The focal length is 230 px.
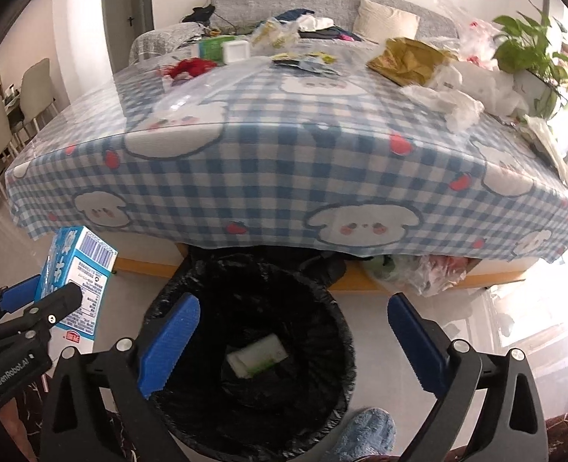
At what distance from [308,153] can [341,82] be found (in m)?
0.15

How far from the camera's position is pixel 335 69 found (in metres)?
0.29

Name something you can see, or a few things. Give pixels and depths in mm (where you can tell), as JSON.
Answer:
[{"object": "blue checked cloth", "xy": [290, 174], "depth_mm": 192}, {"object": "plant", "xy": [537, 40]}, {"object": "black liner", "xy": [339, 348], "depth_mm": 263}, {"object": "gold bag", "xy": [407, 59], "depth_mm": 274}]

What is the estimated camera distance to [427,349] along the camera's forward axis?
0.06 metres

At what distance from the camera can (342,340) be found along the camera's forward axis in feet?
0.85

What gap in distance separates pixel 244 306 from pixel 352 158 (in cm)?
30.6

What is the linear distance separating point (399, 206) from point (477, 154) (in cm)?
10.2

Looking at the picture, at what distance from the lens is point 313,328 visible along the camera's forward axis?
0.33 m

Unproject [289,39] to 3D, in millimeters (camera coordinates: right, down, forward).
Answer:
(4, -358, 332)

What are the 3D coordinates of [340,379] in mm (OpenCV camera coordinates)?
(65, 177, 233)

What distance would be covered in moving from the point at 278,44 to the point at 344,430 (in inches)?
29.80

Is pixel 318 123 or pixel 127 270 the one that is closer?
pixel 318 123

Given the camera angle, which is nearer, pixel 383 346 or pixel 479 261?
pixel 479 261

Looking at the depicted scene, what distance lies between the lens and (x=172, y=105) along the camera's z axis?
20.1 centimetres

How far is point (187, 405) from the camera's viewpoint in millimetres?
243

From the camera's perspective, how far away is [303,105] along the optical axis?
0.619 ft

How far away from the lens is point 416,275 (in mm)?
330

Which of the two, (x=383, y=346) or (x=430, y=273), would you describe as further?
(x=383, y=346)
